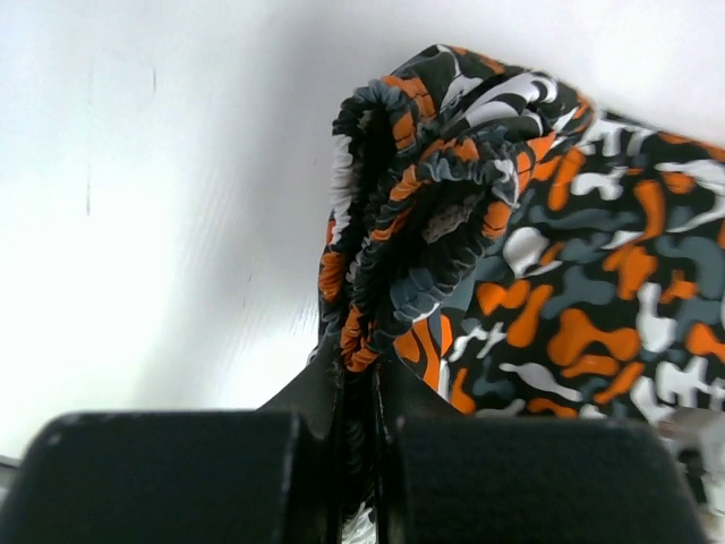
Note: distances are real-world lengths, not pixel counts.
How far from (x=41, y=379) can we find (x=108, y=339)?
0.062 metres

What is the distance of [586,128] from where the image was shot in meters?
0.293

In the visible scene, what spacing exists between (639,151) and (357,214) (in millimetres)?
290

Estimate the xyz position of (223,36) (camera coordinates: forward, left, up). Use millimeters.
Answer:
(299, 89, 159)

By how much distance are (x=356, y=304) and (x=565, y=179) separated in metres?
0.252

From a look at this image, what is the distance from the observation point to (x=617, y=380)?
315 millimetres

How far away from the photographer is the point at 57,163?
311mm

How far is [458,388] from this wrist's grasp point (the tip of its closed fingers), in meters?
0.205

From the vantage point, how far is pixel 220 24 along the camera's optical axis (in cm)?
29.7

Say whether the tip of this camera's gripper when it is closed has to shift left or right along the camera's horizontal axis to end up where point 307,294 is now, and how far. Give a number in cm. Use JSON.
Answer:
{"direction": "left", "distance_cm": 3.5}

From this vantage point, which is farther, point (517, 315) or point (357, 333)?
point (517, 315)

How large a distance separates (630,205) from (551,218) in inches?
2.20

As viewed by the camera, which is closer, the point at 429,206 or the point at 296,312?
the point at 429,206

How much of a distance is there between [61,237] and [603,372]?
401 millimetres

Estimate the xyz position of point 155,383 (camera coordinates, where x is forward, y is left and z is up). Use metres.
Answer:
(0.345, 0.155, -0.085)

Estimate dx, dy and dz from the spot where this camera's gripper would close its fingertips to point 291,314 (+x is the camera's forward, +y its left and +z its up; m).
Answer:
(0.189, 0.047, -0.013)

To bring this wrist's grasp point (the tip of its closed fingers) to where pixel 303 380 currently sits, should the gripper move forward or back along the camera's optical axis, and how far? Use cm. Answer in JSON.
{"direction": "back", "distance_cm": 5.4}

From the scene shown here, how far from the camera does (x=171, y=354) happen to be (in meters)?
0.341

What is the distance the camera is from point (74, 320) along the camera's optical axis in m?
0.332

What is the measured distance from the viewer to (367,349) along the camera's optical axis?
0.350ft

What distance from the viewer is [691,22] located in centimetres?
30.4

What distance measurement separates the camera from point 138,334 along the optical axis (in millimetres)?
337

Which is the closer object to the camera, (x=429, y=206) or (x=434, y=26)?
(x=429, y=206)

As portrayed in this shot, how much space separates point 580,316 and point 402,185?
0.273m

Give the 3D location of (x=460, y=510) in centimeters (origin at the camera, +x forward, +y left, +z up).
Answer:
(3.1, -0.7, -1.7)
